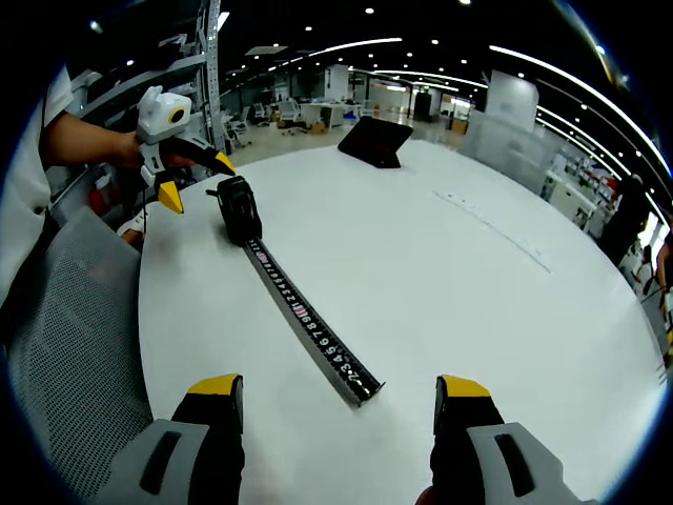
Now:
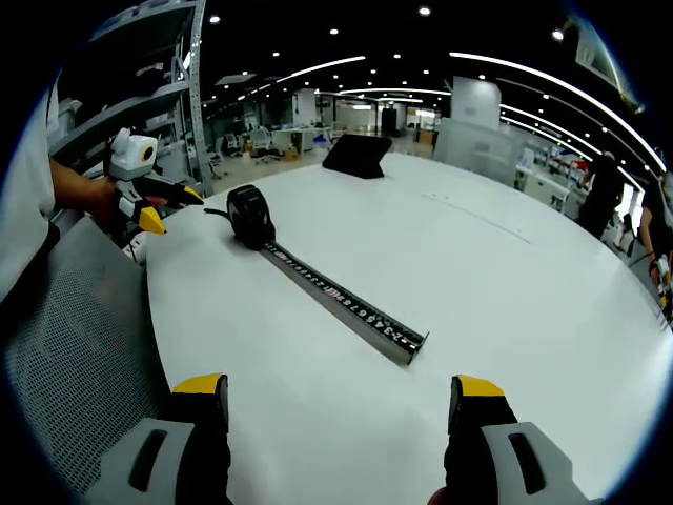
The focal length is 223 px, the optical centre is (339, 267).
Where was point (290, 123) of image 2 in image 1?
[321, 97]
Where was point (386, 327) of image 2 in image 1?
[344, 363]
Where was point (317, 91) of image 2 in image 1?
[350, 67]
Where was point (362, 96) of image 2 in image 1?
[397, 77]
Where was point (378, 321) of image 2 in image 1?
[337, 354]
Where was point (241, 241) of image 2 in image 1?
[227, 235]
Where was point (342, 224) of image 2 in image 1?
[337, 223]
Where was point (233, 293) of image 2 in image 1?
[210, 293]
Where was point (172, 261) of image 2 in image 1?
[165, 248]
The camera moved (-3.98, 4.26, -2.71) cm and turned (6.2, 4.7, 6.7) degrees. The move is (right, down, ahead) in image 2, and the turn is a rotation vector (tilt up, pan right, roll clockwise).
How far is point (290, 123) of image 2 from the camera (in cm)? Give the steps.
Match in image 1: (321, 97)
Lens distortion: too large to triangulate
Depth: about 503.8 cm
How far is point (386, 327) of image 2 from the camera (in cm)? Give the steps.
Match in image 1: (344, 363)
Lens distortion: too large to triangulate
Depth: about 18.5 cm
